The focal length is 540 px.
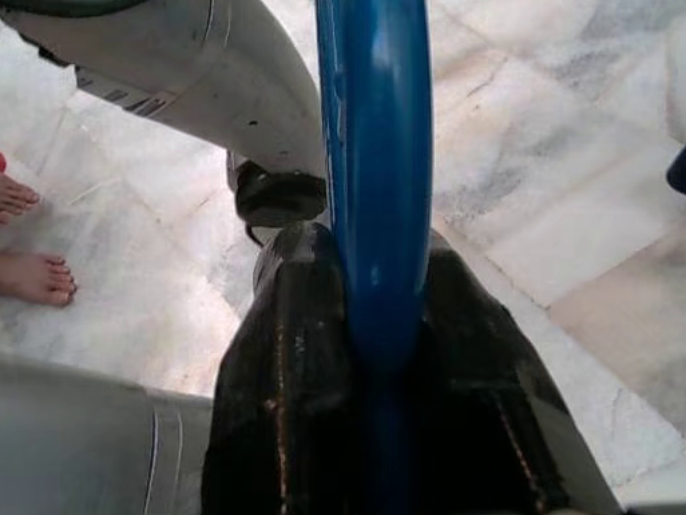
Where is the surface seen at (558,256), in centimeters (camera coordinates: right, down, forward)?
(29.4, -0.1, 76.0)

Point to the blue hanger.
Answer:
(375, 158)

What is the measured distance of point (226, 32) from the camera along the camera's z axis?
0.265 metres

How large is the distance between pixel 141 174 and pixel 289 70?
727mm

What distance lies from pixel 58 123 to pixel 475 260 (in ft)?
2.717

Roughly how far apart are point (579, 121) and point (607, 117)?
0.039 m

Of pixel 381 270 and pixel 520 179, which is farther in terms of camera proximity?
pixel 520 179

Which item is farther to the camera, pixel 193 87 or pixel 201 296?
pixel 201 296

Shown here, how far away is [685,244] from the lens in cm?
74.0

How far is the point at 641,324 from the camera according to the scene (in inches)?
28.10

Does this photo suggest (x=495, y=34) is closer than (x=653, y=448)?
No

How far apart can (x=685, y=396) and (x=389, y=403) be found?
75.4 cm

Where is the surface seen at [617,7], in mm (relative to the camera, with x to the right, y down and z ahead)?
(429, -392, 885)

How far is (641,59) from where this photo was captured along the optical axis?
0.846 meters

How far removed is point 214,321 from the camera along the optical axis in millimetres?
836

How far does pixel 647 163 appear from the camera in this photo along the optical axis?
2.580 feet

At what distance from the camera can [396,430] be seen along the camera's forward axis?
0.066 m

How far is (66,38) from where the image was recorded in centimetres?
22.1
